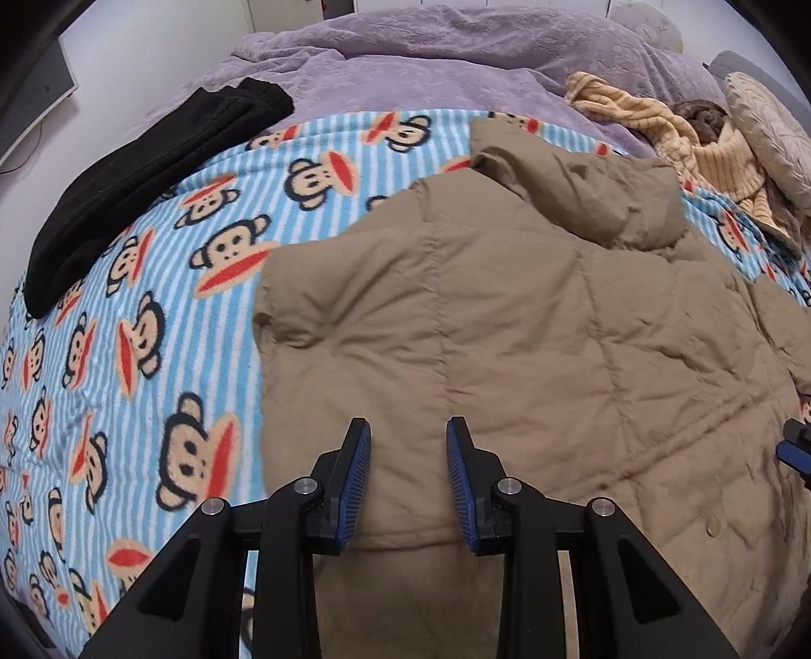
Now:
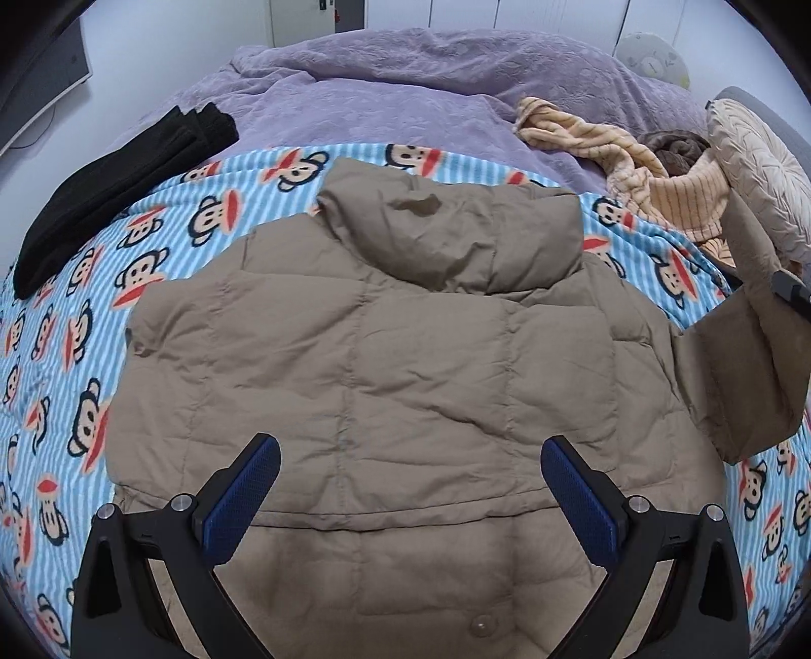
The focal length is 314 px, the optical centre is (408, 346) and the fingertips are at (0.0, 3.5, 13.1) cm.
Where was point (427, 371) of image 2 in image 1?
[649, 317]
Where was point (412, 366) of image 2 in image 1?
[638, 314]
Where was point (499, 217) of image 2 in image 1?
[633, 184]
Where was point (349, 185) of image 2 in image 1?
[518, 144]
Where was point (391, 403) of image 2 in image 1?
[633, 349]
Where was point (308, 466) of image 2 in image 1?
[601, 420]
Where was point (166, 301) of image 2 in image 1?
[343, 264]
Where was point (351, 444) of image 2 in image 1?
[622, 391]
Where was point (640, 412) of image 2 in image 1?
[747, 344]
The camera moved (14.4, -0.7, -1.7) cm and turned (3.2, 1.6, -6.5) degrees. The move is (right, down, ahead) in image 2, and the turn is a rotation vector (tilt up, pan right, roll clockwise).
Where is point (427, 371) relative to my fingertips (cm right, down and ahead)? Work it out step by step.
Same point in image 1: (649, 317)
Lens distortion: too large to triangulate
Depth by eye ≈ 17.8 cm
Right of the camera = (x - centre x) × depth / focal length = (427 - 408) × 17.8 / 314 = 1.1 cm
Down from the camera = (y - centre y) × depth / focal length = (371 - 346) × 17.8 / 314 = 1.4 cm
From the fingertips = (right, down, depth) - fingertips = (1.1, 1.4, 17.8) - (0.0, 3.5, 13.1) = (1.1, -2.1, 4.7) cm
Between the fingers? no
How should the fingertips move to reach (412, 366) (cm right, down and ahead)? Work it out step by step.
Same point in image 1: (638, 314)
Lens distortion: too large to triangulate
Depth by eye ≈ 17.9 cm
Right of the camera = (x - centre x) × depth / focal length = (412 - 408) × 17.9 / 314 = 0.2 cm
Down from the camera = (y - centre y) × depth / focal length = (366 - 346) × 17.9 / 314 = 1.1 cm
From the fingertips = (right, down, depth) - fingertips = (0.2, 1.1, 17.9) - (0.0, 3.5, 13.1) = (0.2, -2.4, 4.8) cm
Between the fingers? no
